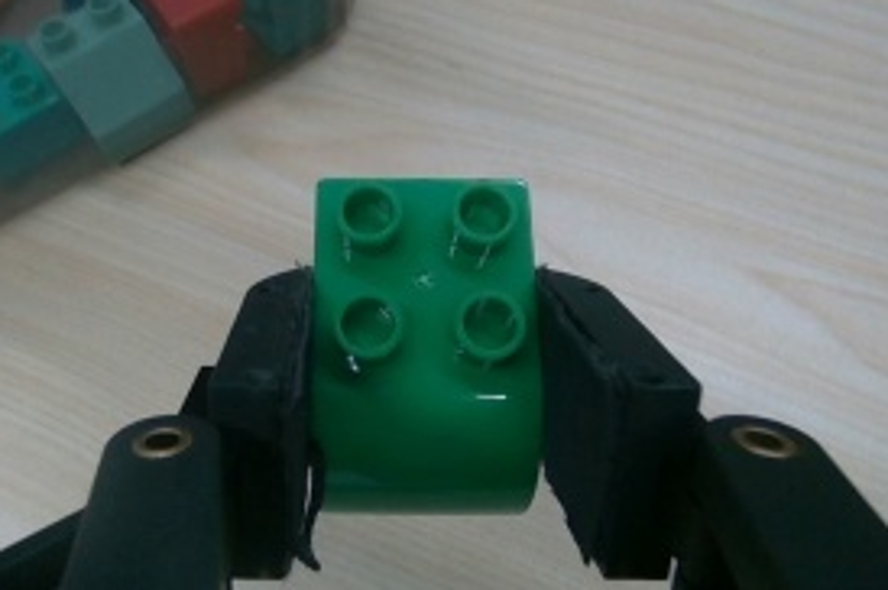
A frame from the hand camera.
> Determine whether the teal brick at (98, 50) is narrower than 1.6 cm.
No.
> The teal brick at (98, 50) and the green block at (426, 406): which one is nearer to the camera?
The nearer one is the green block.
